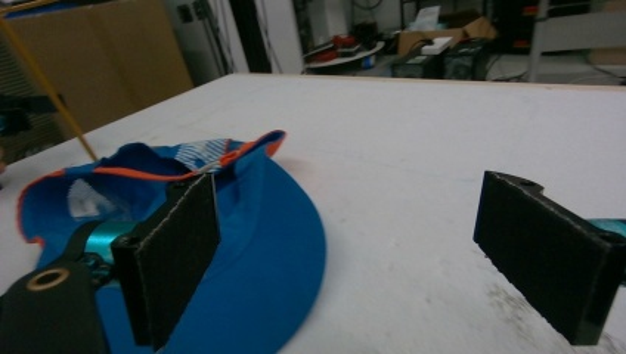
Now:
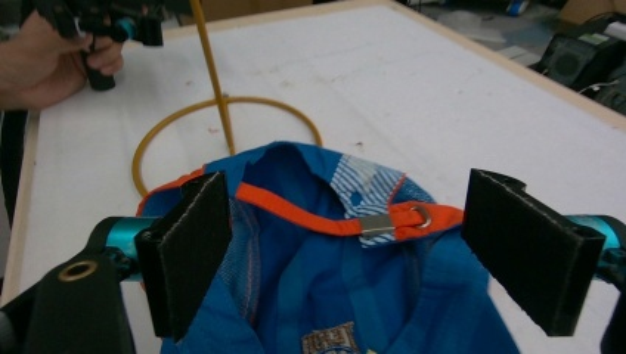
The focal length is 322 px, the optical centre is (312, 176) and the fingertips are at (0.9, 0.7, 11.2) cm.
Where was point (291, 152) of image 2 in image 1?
[143, 151]
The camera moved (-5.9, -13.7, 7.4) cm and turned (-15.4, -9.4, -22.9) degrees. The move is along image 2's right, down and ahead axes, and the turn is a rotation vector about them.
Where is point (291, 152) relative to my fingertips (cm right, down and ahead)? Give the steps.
Match in image 1: (143, 151)
Lens distortion: small
With the camera's turn undone = (143, 151) rotated by (15.4, 9.4, 22.9) degrees = (234, 10)
Shift in y = 10 - 152 = -142 px
Pixels from centre = 10 - 176 = -166 px
Depth = (focal length × move down - pixels from centre × move ahead) / shift = (322 × (-13.7) - (-166) × 7.4) / (-142) = (-4411.4 - (-1228.4)) / (-142) = -3183 / (-142) = 22.4 cm
Right of the camera = (x - centre x) × depth / focal length = (291 - 312) × 22.4 / 322 = -1.5 cm
Down from the camera = (y - centre y) × depth / focal length = (152 - 176) × 22.4 / 322 = -1.7 cm
From the fingertips = (right, down, depth) - fingertips = (-1.5, -1.7, 22.4) - (0.9, 0.7, 11.2) = (-2.4, -2.4, 11.2) cm
Would the fingertips close on that exact spot? no
